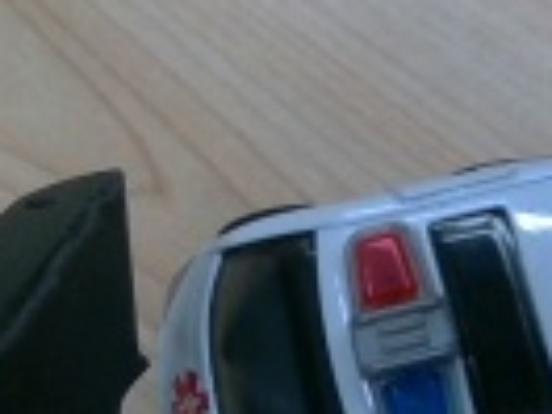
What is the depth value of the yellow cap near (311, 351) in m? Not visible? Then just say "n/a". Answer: n/a
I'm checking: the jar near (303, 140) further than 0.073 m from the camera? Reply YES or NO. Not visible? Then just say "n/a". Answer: n/a
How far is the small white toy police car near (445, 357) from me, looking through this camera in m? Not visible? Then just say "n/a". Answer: 0.095 m
